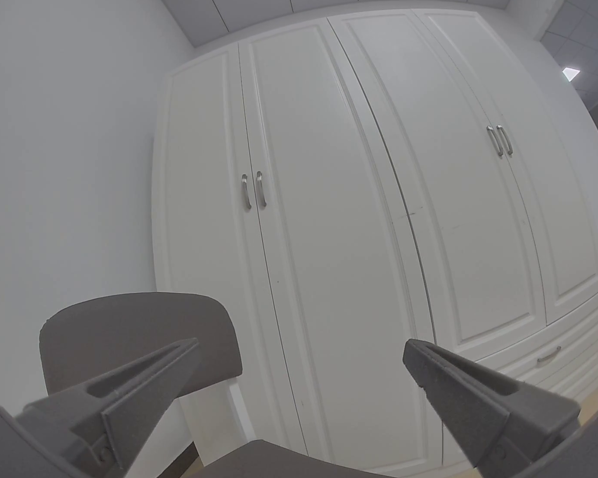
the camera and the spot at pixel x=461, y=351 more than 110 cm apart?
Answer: No
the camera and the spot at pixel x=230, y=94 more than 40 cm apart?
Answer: Yes
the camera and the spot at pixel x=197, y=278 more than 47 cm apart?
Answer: Yes
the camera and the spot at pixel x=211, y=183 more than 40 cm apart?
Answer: Yes
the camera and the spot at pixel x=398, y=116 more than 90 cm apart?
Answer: No
